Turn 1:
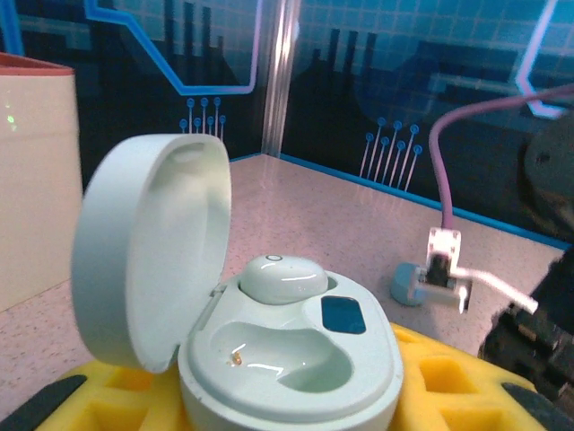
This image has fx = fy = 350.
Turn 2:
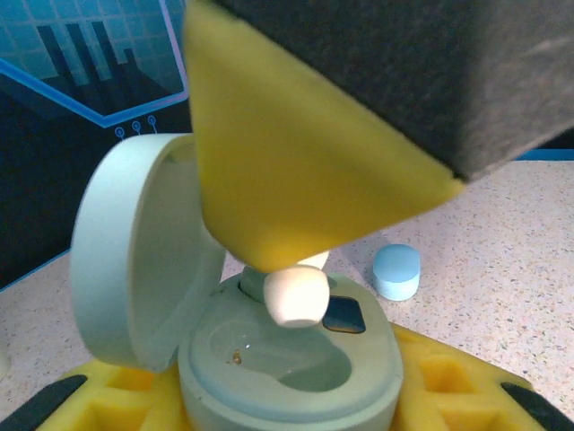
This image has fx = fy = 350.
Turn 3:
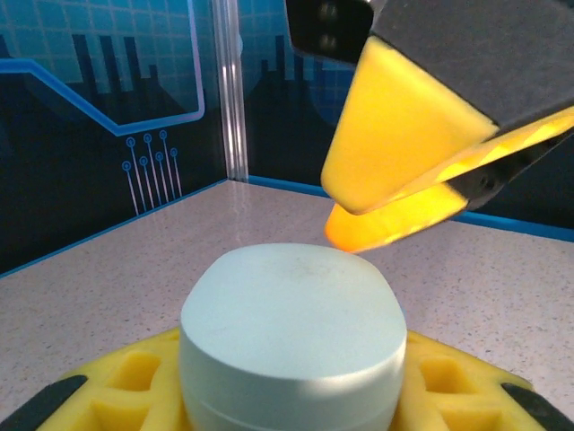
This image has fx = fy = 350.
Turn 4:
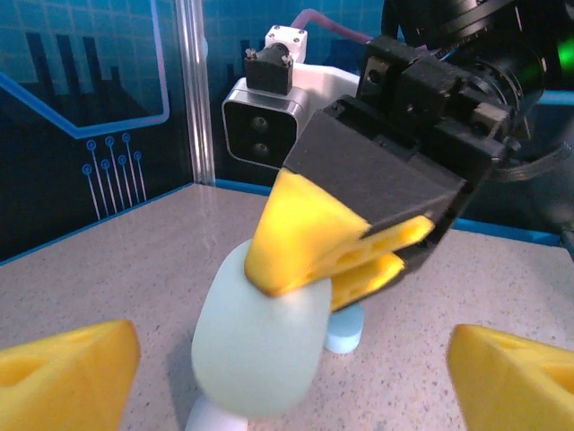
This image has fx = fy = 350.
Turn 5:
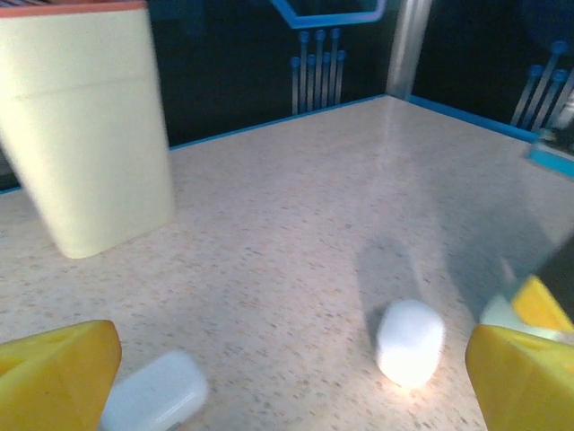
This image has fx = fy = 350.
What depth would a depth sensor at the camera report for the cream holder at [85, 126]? About 26.8 centimeters.
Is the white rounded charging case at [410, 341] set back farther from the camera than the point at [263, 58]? No.
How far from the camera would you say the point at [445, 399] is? About 22.3 centimeters.
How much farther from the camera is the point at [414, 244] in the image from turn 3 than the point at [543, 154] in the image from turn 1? 32.5 centimeters.
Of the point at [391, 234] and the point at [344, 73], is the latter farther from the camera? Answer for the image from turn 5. Yes.
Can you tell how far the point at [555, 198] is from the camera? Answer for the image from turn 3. About 55.6 centimeters.
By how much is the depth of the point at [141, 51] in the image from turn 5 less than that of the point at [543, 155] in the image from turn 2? 26.5 centimeters.
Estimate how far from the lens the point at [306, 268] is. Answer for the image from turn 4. About 10.8 centimeters.
